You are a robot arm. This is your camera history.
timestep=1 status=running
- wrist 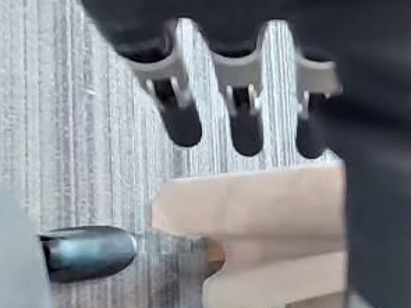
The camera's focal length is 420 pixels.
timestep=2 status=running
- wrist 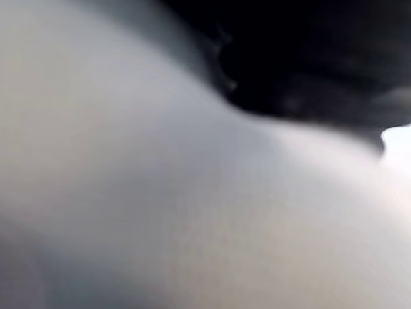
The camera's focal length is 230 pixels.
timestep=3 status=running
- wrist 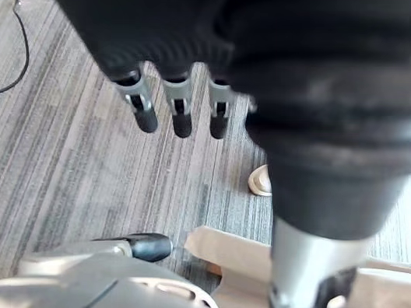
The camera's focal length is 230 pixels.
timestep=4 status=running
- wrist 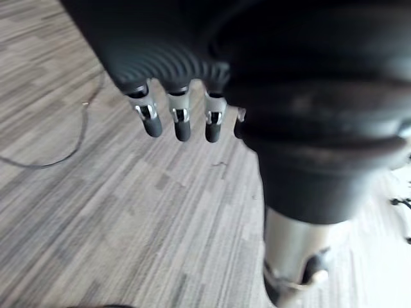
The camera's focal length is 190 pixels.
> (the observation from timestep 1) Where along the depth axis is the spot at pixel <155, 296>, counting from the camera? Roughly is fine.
approx. 58 cm
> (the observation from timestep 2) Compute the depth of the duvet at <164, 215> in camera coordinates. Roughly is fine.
approx. 4 cm
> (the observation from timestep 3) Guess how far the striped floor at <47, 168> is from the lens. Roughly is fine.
approx. 53 cm
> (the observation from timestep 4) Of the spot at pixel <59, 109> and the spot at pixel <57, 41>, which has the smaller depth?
the spot at pixel <59, 109>
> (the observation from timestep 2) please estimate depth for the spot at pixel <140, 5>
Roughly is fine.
approx. 7 cm
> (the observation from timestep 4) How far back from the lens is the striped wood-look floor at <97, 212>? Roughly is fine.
approx. 54 cm
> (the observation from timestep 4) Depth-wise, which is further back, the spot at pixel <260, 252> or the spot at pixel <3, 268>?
the spot at pixel <260, 252>
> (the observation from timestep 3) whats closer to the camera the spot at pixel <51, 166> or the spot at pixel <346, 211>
the spot at pixel <346, 211>
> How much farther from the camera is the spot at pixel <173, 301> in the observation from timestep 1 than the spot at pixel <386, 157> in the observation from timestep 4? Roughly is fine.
54 cm
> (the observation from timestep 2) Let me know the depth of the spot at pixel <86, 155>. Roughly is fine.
approx. 4 cm
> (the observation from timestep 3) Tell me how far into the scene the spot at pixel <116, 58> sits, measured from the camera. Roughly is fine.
approx. 9 cm
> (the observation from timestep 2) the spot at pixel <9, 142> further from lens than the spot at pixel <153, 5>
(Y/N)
N
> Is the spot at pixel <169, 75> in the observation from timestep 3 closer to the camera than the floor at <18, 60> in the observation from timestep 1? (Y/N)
Y
